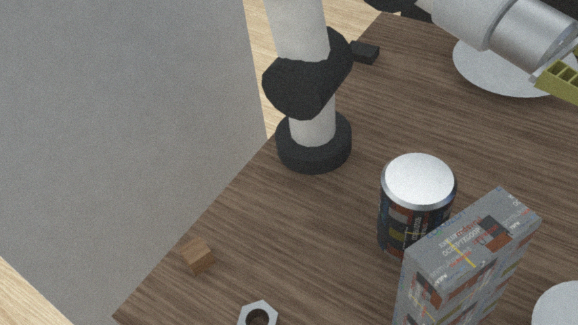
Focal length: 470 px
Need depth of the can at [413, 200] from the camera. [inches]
About 17.8 inches.
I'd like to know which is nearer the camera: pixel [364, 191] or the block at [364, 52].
Pixel [364, 191] is nearer the lens.
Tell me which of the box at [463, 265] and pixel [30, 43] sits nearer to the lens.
The box at [463, 265] is nearer the lens.
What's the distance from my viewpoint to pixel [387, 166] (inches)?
I'd say 19.0 inches.
